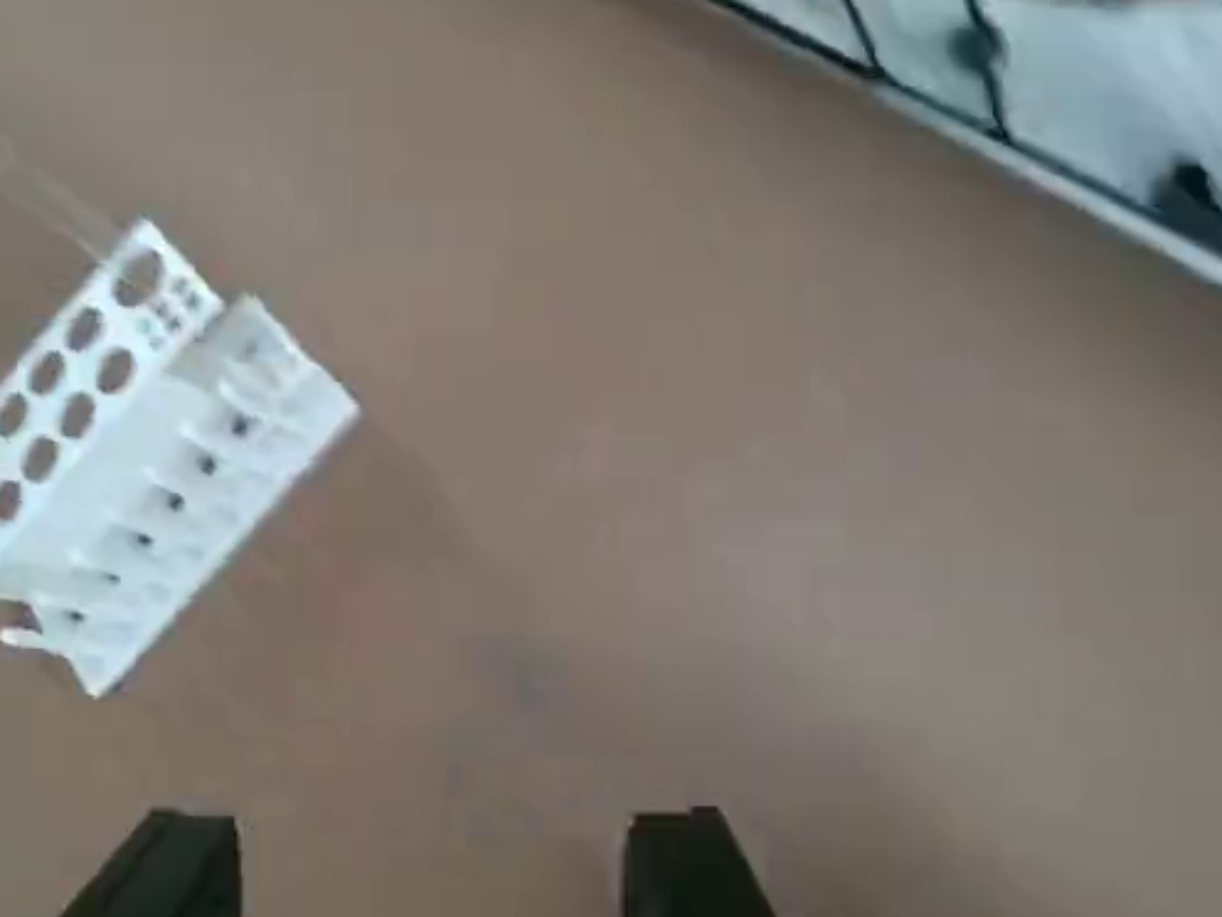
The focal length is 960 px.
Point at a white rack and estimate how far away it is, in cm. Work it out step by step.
Location: (158, 420)
Edge pixels: (3, 598), (261, 303)
Apparent span = sqrt((261 - 3)**2 + (598 - 303)**2) = 392 px
Real span ~ 20.6 cm
Distance from the camera = focal length * real span / apparent span = 960 * 20.6 / 392 = 50.4 cm
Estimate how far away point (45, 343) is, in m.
0.463
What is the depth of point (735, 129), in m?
0.451
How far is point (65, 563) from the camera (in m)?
0.508
